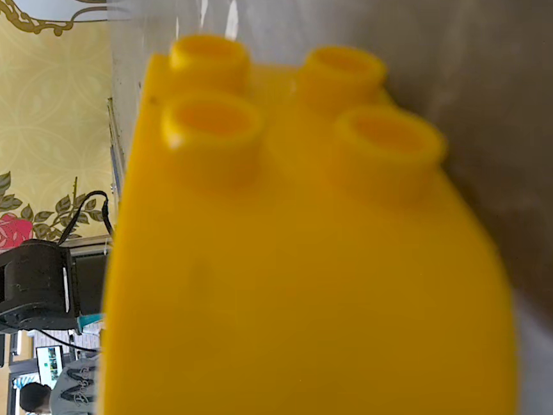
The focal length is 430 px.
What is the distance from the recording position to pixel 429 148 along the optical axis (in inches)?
2.09

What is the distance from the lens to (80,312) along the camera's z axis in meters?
0.417

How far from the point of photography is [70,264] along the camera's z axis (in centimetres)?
41.7

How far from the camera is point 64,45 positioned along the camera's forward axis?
0.579 meters

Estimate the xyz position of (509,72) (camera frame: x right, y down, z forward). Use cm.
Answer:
(2.2, -1.2, 5.2)

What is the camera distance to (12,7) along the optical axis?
52.6 cm

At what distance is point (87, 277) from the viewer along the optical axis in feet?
1.383

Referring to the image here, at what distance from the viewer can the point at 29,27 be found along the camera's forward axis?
1.798 feet

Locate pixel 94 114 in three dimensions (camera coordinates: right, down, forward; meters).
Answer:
(-0.290, -0.140, 0.656)

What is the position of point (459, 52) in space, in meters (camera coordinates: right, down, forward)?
(0.019, -0.016, 0.057)

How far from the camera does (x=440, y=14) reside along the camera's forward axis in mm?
59

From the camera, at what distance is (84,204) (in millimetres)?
742
